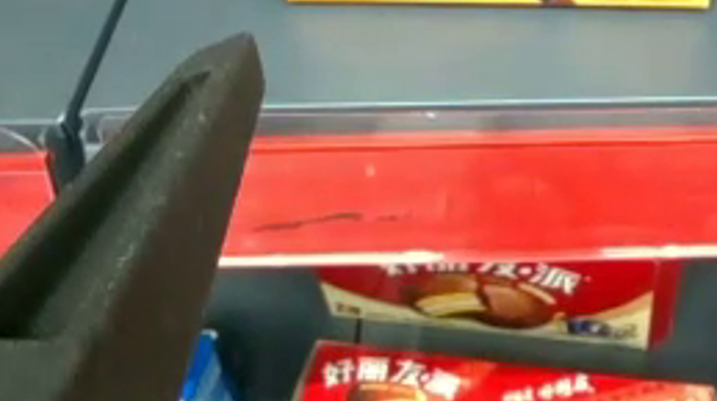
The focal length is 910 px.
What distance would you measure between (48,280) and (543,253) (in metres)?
0.195

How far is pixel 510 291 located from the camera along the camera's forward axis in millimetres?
607

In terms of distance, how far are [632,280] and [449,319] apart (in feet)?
0.471

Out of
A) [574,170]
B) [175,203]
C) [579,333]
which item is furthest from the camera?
[579,333]

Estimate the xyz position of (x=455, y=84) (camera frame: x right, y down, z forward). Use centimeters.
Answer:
(2.9, -3.4, 26.7)

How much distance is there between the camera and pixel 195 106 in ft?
0.358

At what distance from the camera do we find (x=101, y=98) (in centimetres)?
29.2

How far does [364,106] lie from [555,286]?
1.171 ft

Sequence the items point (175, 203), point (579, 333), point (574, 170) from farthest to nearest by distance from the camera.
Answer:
point (579, 333) > point (574, 170) > point (175, 203)

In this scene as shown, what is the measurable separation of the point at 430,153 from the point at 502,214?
0.029 meters

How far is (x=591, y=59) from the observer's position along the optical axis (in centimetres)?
26.2

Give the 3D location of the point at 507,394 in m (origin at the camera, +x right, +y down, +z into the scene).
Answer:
(0.084, 0.108, 0.510)

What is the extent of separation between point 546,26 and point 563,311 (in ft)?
1.210

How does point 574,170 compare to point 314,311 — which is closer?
point 574,170

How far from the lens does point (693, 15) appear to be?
26.4cm

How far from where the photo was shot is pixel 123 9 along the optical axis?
0.315m

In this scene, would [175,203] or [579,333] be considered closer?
[175,203]

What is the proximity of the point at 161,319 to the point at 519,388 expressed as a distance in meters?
0.439

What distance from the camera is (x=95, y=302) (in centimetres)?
8.5

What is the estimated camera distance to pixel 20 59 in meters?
0.309

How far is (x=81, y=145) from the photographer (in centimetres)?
28.9

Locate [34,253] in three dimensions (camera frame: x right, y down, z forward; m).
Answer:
(-0.028, 0.004, 0.090)
